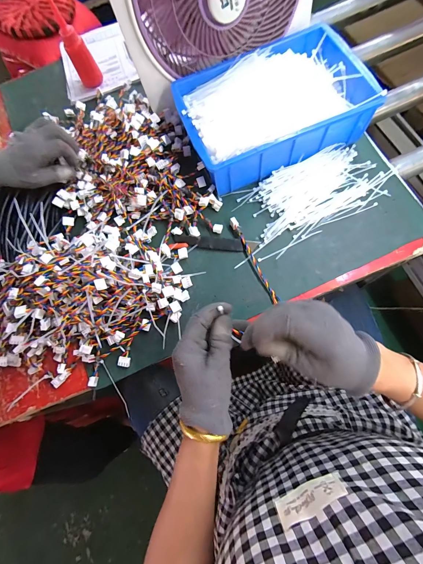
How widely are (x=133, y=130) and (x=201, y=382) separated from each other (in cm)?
45.3

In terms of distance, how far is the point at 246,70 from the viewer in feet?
1.470

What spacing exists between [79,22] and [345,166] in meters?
1.258

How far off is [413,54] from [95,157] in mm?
1693

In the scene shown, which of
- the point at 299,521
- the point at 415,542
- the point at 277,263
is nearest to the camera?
the point at 415,542

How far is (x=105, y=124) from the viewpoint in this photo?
493 mm

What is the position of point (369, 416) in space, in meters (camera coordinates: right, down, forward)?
(0.267, 0.227, 0.447)

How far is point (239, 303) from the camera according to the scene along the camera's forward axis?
426mm

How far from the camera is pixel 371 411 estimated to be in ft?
1.481

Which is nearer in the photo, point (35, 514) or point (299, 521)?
point (299, 521)

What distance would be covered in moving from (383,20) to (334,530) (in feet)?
7.068

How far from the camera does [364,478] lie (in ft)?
0.816

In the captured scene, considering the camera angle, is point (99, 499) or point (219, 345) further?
point (99, 499)

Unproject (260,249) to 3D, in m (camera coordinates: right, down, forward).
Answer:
(0.082, -0.055, 0.444)

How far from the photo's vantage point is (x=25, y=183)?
0.431 meters

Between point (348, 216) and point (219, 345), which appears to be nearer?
point (219, 345)

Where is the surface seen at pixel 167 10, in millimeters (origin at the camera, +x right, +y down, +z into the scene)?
(-65, -403, 392)

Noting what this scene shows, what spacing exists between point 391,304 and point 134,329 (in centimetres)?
106.0

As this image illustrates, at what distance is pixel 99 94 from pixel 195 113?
0.292 m

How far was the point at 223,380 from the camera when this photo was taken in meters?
0.297

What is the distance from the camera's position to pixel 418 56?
4.205 feet

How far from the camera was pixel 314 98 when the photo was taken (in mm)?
447

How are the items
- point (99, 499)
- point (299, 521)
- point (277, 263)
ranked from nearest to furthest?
1. point (299, 521)
2. point (277, 263)
3. point (99, 499)
